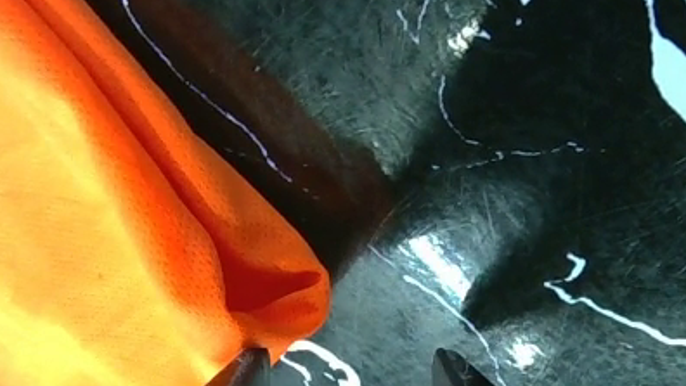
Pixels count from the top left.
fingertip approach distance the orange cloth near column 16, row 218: 4.0 centimetres
